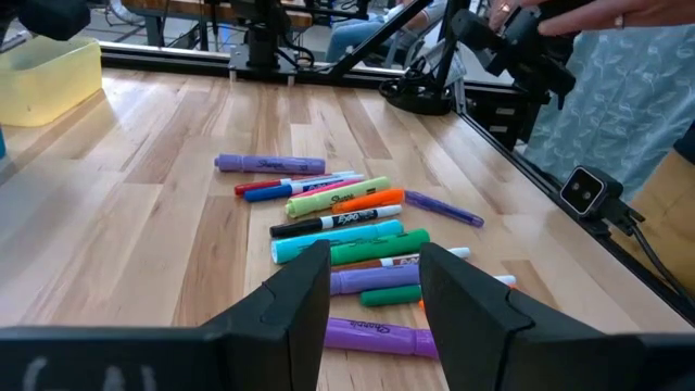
**Question:** Is the yellow-green marker near (302, 205) in the direction the gripper goes when it moves right in the camera image?
**Answer:** No.

**Question:** After exchanging the positions of the purple marker near (351, 335) and the yellow-green marker near (302, 205), would the camera see the yellow-green marker near (302, 205) as the nearer of the two?
**Answer:** Yes.

